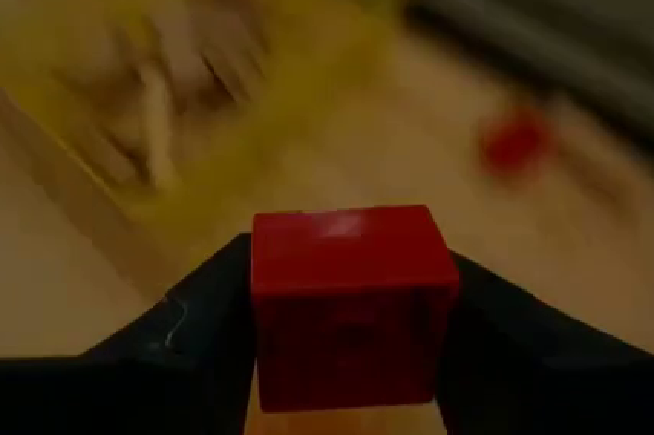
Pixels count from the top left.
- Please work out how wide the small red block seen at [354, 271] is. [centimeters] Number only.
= 3.2
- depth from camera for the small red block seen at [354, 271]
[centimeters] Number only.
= 7.9
